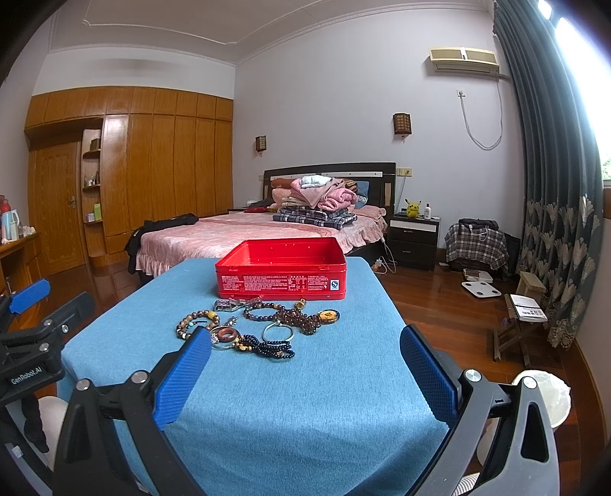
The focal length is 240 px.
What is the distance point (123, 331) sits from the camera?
0.955ft

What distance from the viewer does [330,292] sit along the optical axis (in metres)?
0.417

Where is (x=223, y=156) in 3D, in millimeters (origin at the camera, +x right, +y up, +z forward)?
(-1414, 1805, 3616)

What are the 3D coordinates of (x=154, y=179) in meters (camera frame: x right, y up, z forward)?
(-2.154, 1.156, 2.691)

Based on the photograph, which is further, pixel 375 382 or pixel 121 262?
pixel 121 262

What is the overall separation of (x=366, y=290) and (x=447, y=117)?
2.449m

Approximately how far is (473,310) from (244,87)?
176.19 inches

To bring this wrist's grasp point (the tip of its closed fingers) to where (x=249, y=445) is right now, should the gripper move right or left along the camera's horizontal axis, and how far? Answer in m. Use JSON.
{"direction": "left", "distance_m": 0.051}

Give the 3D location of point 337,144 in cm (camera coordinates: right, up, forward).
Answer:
(39.5, 142.3, 261.8)

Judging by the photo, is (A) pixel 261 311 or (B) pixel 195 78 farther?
(B) pixel 195 78

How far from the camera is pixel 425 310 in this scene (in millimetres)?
1328

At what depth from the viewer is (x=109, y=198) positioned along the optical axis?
2184 millimetres

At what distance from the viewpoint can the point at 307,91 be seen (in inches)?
103.04

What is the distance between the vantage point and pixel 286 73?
8.866 ft

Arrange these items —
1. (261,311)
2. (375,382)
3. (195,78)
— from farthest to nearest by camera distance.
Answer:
(195,78), (261,311), (375,382)

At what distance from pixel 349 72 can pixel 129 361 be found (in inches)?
129.39

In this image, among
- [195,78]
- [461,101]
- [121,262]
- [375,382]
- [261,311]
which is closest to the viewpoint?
[375,382]

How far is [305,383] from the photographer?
0.228 meters

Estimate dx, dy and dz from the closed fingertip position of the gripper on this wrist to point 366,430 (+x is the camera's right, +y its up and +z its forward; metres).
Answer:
(0.054, -0.116, 0.035)

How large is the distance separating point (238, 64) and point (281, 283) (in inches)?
188.70

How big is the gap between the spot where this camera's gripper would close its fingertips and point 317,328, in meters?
0.216

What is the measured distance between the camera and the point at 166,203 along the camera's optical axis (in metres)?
2.943

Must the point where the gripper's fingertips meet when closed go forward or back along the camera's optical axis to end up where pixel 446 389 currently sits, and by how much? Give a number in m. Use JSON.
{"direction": "back", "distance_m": 0.068}

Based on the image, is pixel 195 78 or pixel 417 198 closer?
pixel 417 198

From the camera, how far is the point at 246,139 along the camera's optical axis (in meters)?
3.465

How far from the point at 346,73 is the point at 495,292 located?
9.574 feet

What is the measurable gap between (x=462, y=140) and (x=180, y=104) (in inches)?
151.43
